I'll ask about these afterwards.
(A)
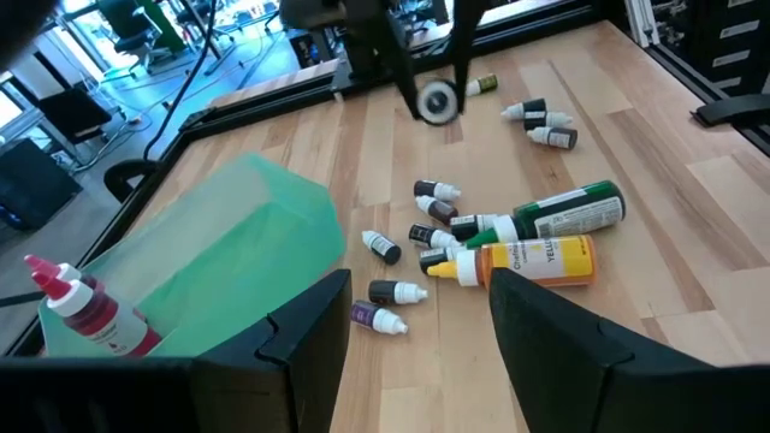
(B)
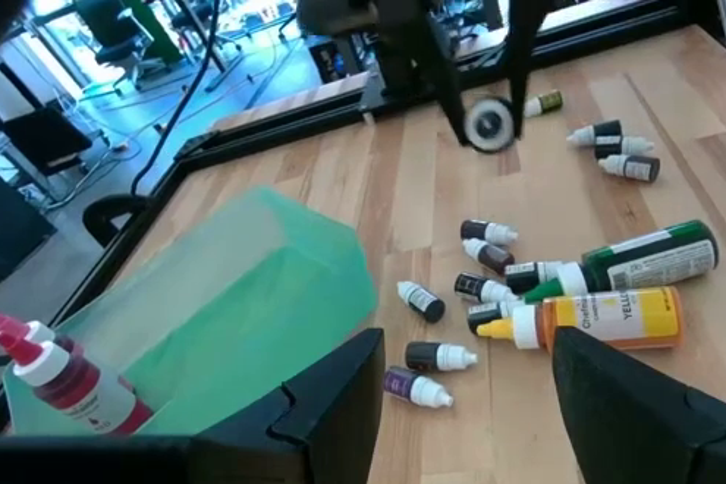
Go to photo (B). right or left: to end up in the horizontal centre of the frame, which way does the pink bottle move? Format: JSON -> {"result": "right"}
